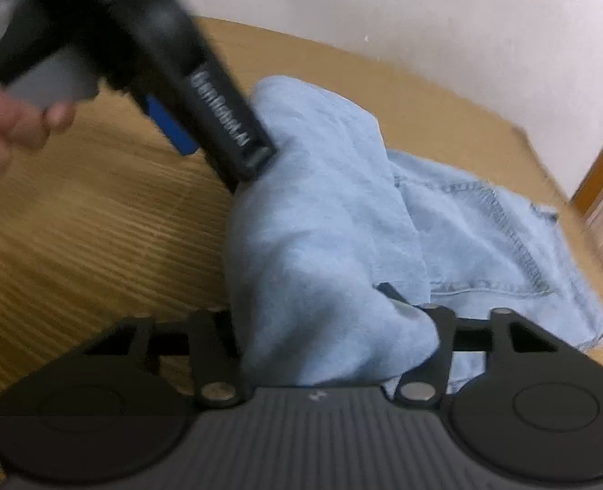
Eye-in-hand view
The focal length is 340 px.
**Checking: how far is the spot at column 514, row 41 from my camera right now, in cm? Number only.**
54.4

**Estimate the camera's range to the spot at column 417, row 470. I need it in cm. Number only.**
4.1

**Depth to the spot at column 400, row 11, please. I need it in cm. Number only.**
55.7

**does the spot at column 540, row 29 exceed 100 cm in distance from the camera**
Nope.

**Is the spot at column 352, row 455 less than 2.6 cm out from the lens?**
Nope.

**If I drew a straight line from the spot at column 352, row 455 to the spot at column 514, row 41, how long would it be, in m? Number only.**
0.830

